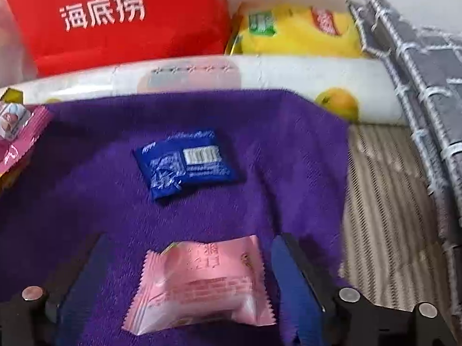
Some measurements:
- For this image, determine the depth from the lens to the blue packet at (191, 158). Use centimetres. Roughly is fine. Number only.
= 19
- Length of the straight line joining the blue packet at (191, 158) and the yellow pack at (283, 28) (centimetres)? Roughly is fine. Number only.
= 17
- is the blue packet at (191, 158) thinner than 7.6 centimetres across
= Yes.
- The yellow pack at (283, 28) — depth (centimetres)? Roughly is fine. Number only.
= 25
